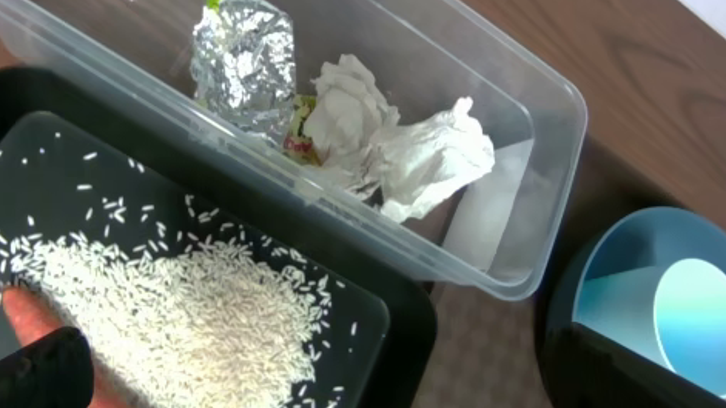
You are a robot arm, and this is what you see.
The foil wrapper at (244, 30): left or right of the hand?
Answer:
Left, that's it.
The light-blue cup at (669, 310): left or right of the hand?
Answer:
Right, that's it.
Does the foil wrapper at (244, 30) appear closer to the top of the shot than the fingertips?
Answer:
Yes.
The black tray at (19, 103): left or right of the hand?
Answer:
Left, that's it.
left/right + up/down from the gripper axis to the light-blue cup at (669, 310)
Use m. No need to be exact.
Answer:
Go 0.23 meters to the right and 0.14 meters down.
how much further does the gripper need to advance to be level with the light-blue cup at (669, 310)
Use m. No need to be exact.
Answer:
Estimated 0.17 meters.
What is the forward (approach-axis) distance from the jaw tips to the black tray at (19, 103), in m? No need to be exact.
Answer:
Estimated 0.18 meters.
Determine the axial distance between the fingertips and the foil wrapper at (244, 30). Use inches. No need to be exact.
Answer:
The foil wrapper at (244, 30): 9 inches.
